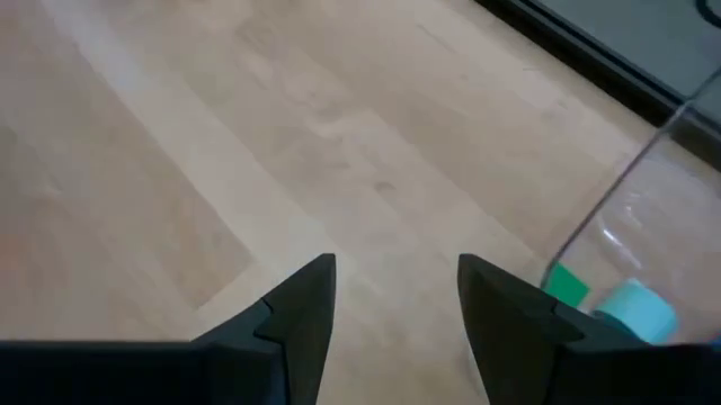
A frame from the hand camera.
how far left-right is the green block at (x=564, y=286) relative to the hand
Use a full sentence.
Laterally, the green block at (x=564, y=286) lies away from the gripper tips by 4.2 inches to the right.
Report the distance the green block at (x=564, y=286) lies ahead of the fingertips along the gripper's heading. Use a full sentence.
Moving straight along its axis, the tool tip reaches the level of the green block at (x=564, y=286) after 3.5 inches.
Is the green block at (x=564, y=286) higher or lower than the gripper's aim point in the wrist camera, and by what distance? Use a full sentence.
To bring the jaws onto the green block at (x=564, y=286) vertically in the wrist view, the gripper should travel 2.6 inches down.
